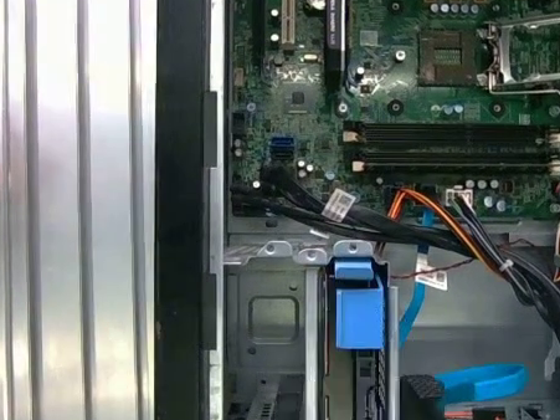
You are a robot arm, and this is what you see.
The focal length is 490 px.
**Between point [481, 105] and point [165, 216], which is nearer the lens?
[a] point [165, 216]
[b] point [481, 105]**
[a] point [165, 216]

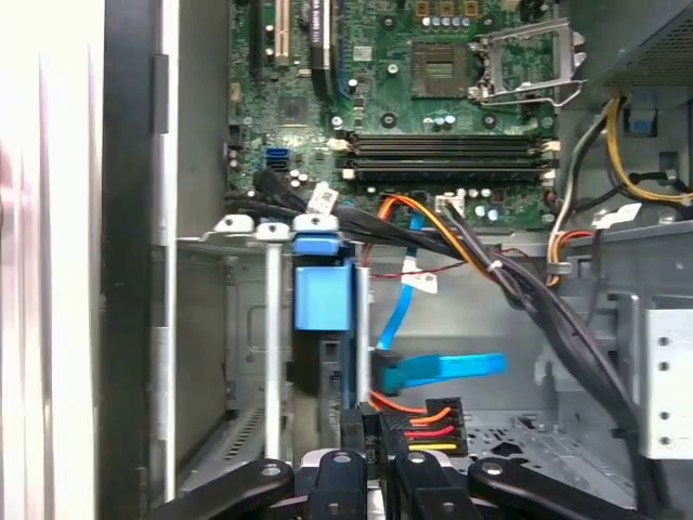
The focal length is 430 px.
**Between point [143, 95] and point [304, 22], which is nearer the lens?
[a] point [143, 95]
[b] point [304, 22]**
[a] point [143, 95]

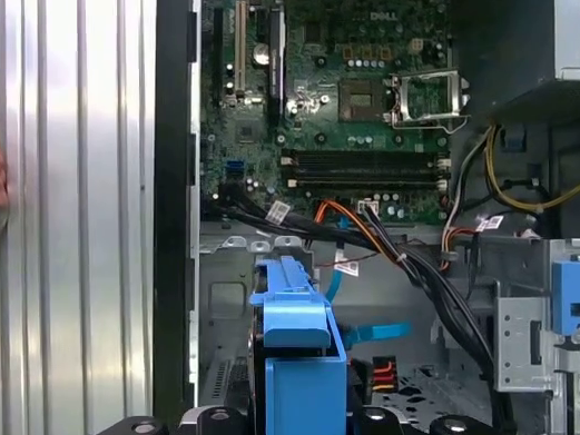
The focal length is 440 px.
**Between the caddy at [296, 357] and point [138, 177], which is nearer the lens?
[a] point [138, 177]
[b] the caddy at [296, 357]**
[b] the caddy at [296, 357]

